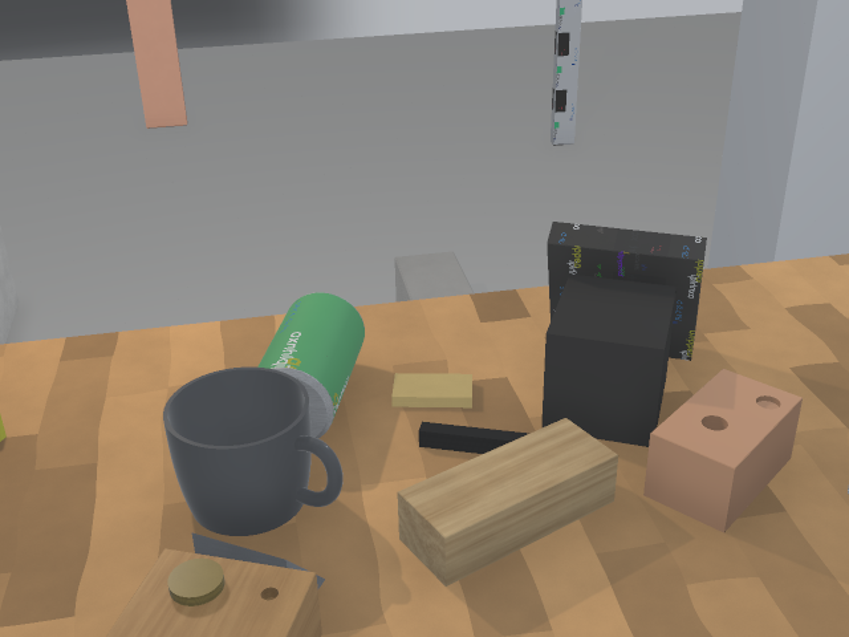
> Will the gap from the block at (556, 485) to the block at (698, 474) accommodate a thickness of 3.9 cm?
no
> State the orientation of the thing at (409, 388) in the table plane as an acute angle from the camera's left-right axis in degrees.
3 degrees
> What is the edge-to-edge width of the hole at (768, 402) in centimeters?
1.6 cm
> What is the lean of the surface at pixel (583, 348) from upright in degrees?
0 degrees
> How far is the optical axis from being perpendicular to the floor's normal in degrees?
30 degrees
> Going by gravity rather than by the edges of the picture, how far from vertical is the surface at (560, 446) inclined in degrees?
90 degrees
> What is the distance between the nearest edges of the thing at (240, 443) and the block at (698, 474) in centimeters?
20.1 cm
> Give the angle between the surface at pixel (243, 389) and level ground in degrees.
89 degrees
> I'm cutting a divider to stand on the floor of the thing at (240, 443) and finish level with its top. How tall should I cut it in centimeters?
7.0 cm
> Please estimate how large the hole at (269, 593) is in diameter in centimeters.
1.0 cm
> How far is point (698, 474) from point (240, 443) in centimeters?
31.3 cm
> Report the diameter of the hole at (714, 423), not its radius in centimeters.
1.7 cm
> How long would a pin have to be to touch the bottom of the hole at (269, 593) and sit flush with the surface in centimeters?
0.7 cm
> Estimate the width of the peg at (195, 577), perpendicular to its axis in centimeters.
3.0 cm
